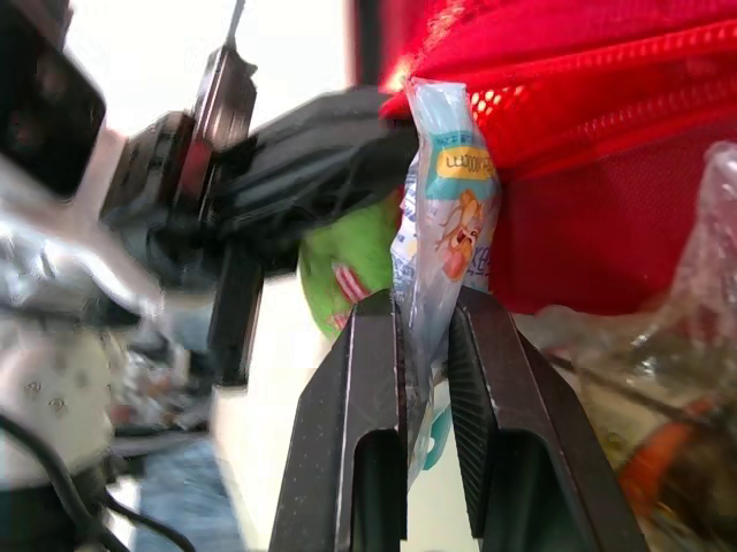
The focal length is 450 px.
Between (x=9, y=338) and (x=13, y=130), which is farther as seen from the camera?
(x=9, y=338)

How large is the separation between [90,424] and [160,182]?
14.1 cm

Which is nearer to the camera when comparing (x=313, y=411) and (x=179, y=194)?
(x=313, y=411)

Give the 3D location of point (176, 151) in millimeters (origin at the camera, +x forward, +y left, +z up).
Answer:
(133, 58, 38)

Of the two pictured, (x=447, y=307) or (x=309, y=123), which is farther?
(x=309, y=123)

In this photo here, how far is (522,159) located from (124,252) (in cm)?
12.1

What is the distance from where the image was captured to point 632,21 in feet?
0.245

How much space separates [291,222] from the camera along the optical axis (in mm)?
134

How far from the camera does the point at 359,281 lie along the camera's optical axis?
147mm

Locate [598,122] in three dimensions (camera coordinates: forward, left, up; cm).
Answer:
(8.8, -4.5, 3.1)

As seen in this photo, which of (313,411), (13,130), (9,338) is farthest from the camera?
(9,338)

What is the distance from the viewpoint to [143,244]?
138 millimetres

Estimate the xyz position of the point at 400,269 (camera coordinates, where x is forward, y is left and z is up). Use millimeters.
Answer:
(85, -5, 1)

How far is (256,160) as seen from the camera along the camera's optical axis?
133 mm

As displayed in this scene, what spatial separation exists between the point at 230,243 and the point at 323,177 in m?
0.044

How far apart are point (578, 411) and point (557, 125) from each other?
6.0cm

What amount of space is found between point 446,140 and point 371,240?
6.0cm

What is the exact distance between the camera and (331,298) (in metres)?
0.158

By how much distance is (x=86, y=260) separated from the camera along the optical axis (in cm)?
14.1

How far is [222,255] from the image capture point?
14.8cm

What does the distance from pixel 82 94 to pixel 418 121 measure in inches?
4.02

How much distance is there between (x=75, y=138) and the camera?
0.127m

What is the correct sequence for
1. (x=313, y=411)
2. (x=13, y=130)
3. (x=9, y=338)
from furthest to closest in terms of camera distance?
(x=9, y=338) > (x=13, y=130) > (x=313, y=411)
